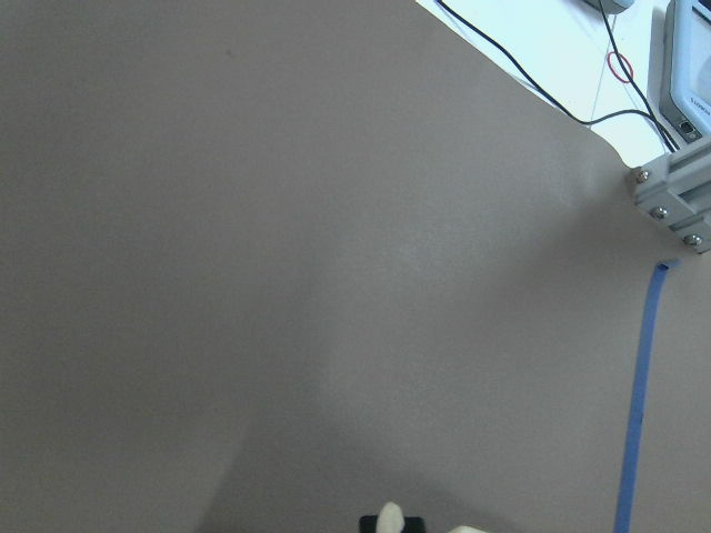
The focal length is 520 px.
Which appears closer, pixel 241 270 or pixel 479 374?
pixel 241 270

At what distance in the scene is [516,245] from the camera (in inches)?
11.08

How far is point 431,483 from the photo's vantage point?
21.6 centimetres

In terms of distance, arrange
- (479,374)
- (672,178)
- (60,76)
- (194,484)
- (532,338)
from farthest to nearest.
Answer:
(672,178)
(532,338)
(479,374)
(60,76)
(194,484)

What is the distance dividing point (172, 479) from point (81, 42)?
17.6 cm

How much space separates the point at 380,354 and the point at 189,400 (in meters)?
0.081

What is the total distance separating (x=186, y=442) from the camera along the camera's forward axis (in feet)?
0.595

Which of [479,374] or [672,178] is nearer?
[479,374]

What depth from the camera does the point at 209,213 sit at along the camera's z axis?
0.212m

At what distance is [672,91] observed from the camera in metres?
0.587

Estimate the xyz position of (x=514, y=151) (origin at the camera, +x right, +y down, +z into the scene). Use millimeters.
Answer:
(94, -70, 305)

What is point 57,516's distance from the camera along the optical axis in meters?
0.159

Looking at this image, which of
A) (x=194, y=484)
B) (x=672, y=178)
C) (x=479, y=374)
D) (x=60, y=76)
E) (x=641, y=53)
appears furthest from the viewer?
(x=641, y=53)

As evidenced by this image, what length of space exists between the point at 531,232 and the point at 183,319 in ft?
0.633

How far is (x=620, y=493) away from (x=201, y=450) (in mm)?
208

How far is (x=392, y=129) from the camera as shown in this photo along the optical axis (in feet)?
0.886

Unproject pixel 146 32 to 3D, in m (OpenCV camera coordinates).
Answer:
(-0.092, -0.104, 0.226)

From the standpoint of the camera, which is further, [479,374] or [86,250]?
[479,374]

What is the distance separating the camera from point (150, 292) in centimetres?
19.2

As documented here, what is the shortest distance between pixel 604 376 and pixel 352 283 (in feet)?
0.503

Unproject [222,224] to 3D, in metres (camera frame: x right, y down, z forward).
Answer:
(-0.055, -0.018, 0.213)

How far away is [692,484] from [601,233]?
0.487ft

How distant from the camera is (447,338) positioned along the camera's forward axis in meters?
0.243
